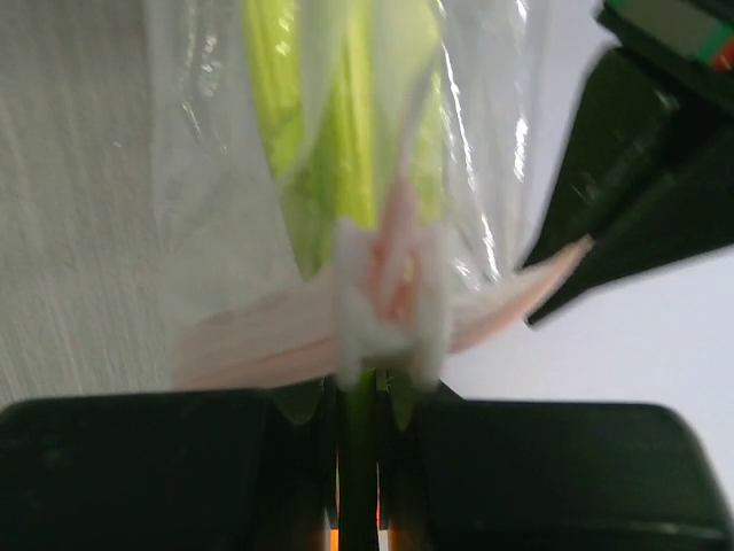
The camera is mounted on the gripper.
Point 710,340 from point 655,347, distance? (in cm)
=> Approximately 5.5 cm.
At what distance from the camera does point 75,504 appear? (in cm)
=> Estimated at 3.0 cm.
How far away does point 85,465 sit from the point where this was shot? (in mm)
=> 32 mm.
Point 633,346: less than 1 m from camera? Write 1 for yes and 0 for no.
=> 1
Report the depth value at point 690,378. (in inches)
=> 20.3 in or so.
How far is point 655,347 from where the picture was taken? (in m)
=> It's roughly 0.531 m from the lens.
